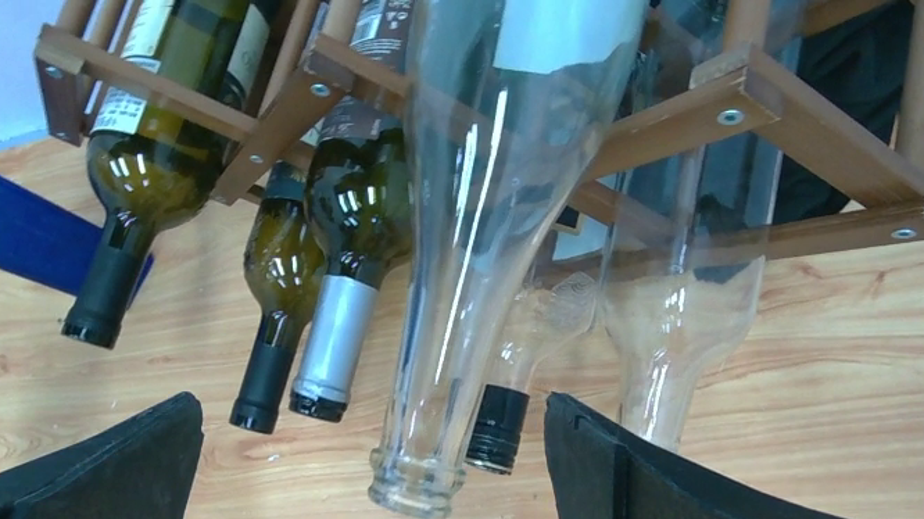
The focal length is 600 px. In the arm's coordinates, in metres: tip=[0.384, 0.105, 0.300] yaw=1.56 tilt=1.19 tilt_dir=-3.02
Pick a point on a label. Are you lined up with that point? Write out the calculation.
Label: at (558, 33)
Spot straight below the gripper: (424, 433)
Error right in the picture ≈ 0.053 m
Error up in the picture ≈ 0.127 m
Picture right, in the arm's axes = (cos(yaw), sin(yaw)) = (cos(1.56), sin(1.56)) = (0.011, 1.000)
Picture up, in the arm's axes = (-sin(yaw), cos(yaw)) = (-1.000, 0.011)
Move = error right * picture right + error up * picture up = 0.053 * (0.011, 1.000) + 0.127 * (-1.000, 0.011) = (-0.126, 0.054) m
Target = tip + move = (0.384, 0.105) + (-0.126, 0.054) = (0.258, 0.159) m
Length of the move = sqrt((-0.126)^2 + 0.054^2) = 0.137 m
Lined up (within 0.02 m)? 0.137 >= 0.02, so no
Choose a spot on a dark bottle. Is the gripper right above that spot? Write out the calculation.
Dark bottle: at (285, 256)
Spot straight below the gripper: (424, 433)
Error right in the picture ≈ -0.120 m
Error up in the picture ≈ 0.129 m
Picture right, in the arm's axes = (cos(yaw), sin(yaw)) = (cos(1.56), sin(1.56)) = (0.011, 1.000)
Picture up, in the arm's axes = (-sin(yaw), cos(yaw)) = (-1.000, 0.011)
Move = error right * picture right + error up * picture up = -0.120 * (0.011, 1.000) + 0.129 * (-1.000, 0.011) = (-0.130, -0.119) m
Target = tip + move = (0.384, 0.105) + (-0.130, -0.119) = (0.254, -0.014) m
Length of the move = sqrt((-0.130)^2 + (-0.119)^2) = 0.176 m
Lined up (within 0.02 m)? 0.176 >= 0.02, so no
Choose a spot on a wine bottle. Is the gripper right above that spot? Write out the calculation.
Wine bottle: at (153, 153)
Spot straight below the gripper: (424, 433)
Error right in the picture ≈ -0.169 m
Error up in the picture ≈ 0.168 m
Picture right, in the arm's axes = (cos(yaw), sin(yaw)) = (cos(1.56), sin(1.56)) = (0.011, 1.000)
Picture up, in the arm's axes = (-sin(yaw), cos(yaw)) = (-1.000, 0.011)
Move = error right * picture right + error up * picture up = -0.169 * (0.011, 1.000) + 0.168 * (-1.000, 0.011) = (-0.170, -0.167) m
Target = tip + move = (0.384, 0.105) + (-0.170, -0.167) = (0.214, -0.062) m
Length of the move = sqrt((-0.170)^2 + (-0.167)^2) = 0.238 m
Lined up (within 0.02 m)? 0.238 >= 0.02, so no
